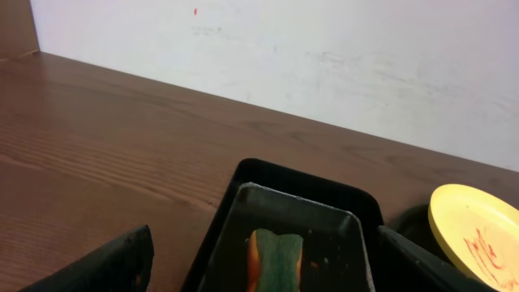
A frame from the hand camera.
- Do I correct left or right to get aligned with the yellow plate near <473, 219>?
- Right
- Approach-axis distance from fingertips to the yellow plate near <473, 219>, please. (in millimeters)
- 223 mm
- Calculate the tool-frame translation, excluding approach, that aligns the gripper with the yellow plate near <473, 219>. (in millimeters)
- Right: 307 mm / down: 189 mm
